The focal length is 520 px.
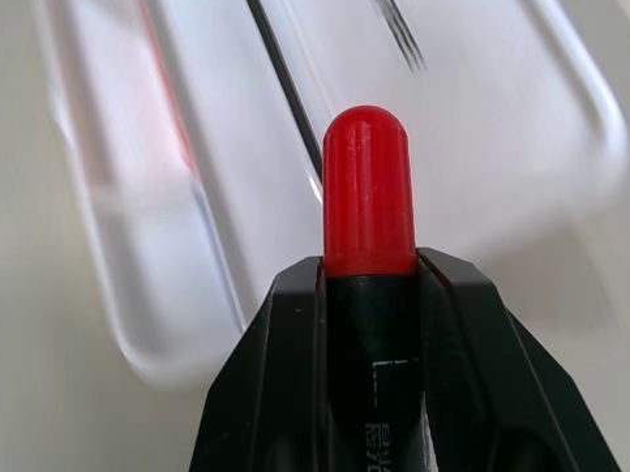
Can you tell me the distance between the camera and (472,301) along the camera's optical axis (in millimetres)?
75

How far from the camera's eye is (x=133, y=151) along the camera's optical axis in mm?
199

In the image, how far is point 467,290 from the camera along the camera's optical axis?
0.08 metres

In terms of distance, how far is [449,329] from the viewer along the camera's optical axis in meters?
0.07

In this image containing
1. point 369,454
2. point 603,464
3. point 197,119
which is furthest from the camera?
point 197,119

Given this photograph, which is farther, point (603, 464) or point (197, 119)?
point (197, 119)

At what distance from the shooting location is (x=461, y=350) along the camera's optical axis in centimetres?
6.7

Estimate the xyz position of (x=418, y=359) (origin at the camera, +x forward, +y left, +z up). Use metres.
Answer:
(0.087, -0.017, -0.021)

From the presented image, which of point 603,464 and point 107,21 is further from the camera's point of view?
point 107,21

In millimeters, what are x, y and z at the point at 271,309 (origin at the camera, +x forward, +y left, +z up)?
(77, 6, -11)

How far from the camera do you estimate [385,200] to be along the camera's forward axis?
9.3 centimetres

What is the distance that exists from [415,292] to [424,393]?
0.056 ft

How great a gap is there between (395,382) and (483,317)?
21mm

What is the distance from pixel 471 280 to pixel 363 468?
0.03m

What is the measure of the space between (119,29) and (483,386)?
213 millimetres

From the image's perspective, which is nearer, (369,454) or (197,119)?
(369,454)

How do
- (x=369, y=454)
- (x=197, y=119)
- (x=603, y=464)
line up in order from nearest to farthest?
(x=603, y=464)
(x=369, y=454)
(x=197, y=119)

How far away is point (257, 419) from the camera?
0.06 m

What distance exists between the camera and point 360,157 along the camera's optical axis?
0.316ft

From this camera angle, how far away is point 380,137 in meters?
0.10

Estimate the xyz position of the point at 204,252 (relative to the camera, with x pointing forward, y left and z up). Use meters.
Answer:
(0.189, 0.040, -0.006)

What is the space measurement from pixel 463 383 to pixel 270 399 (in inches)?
0.95
